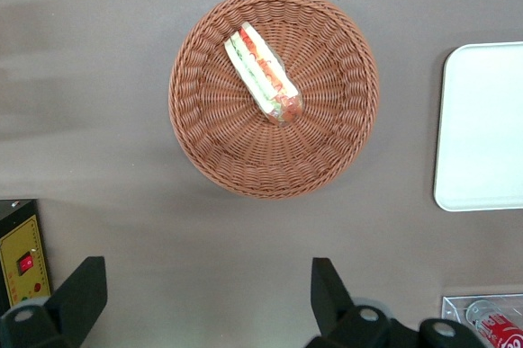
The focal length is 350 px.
Which way, right or left, would I slide the gripper in a photo edit to move it toward the sandwich?
a) left
b) right
b
After a horizontal flip of this photo, the sandwich would be on which side of the gripper: left or right?
a) right
b) left
b
